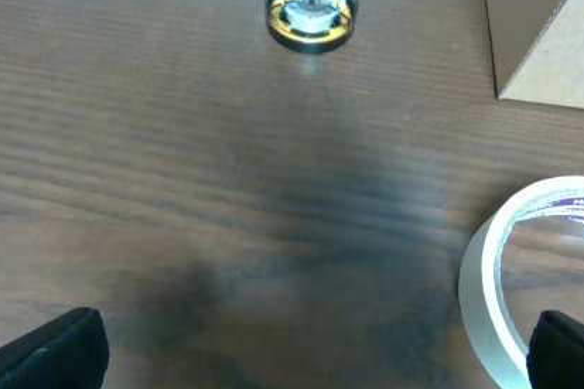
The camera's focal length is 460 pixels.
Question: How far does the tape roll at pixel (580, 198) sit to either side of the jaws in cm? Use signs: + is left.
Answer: -10.6

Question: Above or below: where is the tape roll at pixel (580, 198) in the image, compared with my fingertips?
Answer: above

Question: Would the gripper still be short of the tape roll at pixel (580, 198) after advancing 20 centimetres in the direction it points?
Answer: no

